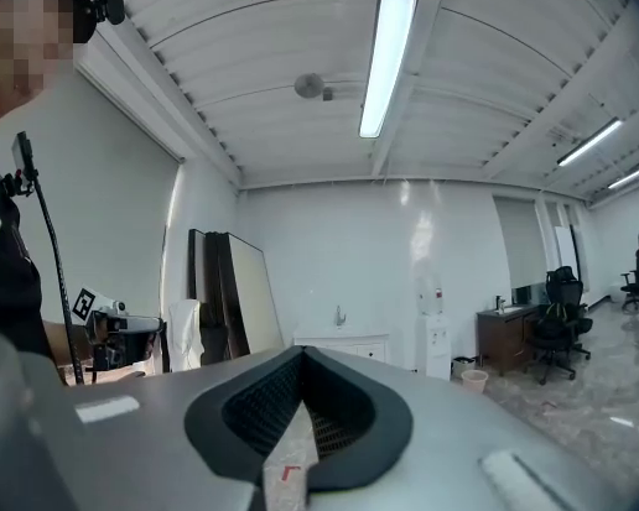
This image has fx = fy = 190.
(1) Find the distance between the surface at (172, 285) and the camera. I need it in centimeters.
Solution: 136.7cm.
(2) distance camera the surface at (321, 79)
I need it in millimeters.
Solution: 1000mm.
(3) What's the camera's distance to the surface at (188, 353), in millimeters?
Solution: 1037mm.
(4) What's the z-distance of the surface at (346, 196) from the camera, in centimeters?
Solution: 265.8cm.
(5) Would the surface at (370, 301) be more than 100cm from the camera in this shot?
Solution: Yes.
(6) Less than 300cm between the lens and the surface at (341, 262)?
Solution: Yes.
